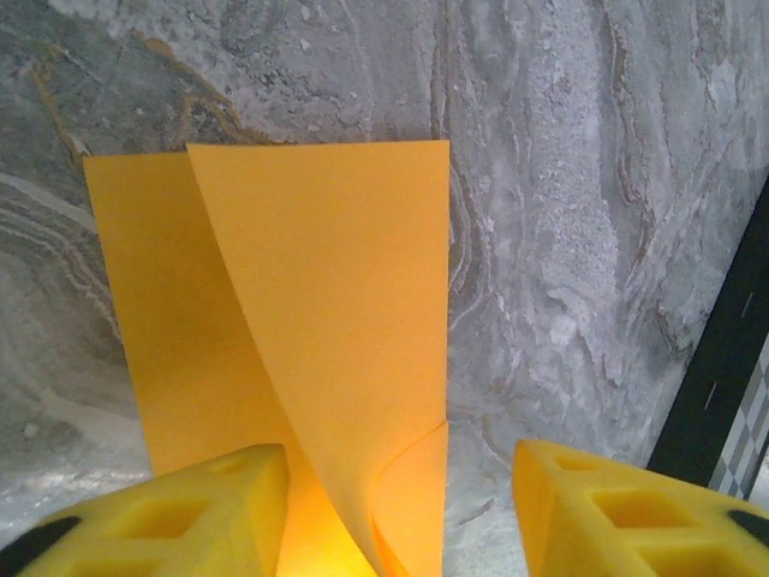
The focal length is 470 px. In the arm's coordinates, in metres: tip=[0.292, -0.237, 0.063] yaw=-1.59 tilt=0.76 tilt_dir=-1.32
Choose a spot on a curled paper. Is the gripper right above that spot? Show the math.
Curled paper: at (325, 301)
Going straight down, the gripper lands at: (284, 390)
Offset right in the image ≈ 0.013 m
Offset up in the image ≈ 0.023 m
Image right, in the arm's axes = (cos(yaw), sin(yaw)) = (cos(-1.59), sin(-1.59)) = (-0.019, -1.000)
Image up, in the arm's axes = (-sin(yaw), cos(yaw)) = (1.000, -0.019)
Move = offset right × image right + offset up × image up = 0.013 × (-0.019, -1.000) + 0.023 × (1.000, -0.019) = (0.023, -0.013) m
Goal = tip + move = (0.292, -0.237) + (0.023, -0.013) = (0.315, -0.250) m
Distance to move = √(0.023² + (-0.013)²) = 0.026 m
Lined up (within 0.02 m)? 0.026 ≥ 0.02, so no
